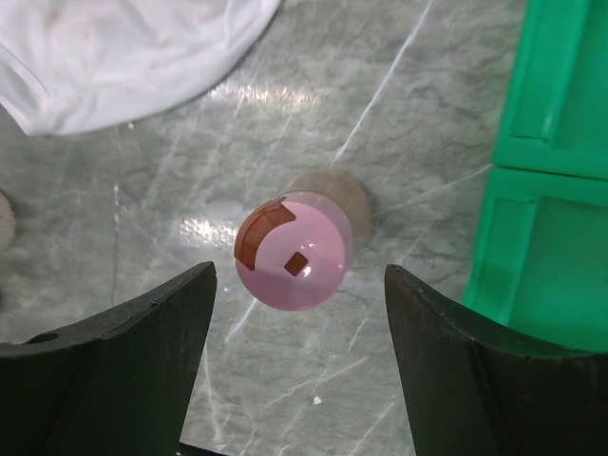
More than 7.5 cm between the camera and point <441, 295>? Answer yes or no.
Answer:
Yes.
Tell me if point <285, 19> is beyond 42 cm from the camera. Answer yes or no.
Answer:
No.
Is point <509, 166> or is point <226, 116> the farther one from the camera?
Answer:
point <226, 116>
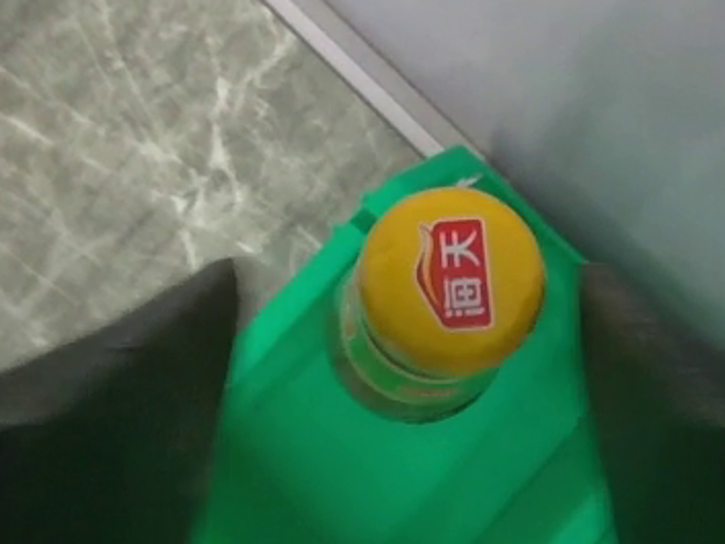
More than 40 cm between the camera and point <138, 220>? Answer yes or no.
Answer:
No.
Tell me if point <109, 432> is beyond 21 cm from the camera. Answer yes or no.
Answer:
No.
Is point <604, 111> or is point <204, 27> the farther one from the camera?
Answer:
point <204, 27>
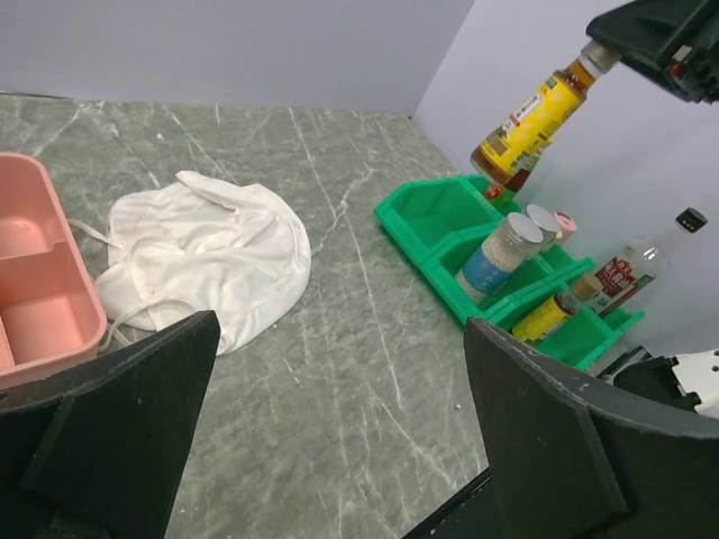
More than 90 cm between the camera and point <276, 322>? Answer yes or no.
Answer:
No.
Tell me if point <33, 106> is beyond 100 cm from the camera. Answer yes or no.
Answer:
No.
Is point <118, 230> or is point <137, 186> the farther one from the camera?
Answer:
point <137, 186>
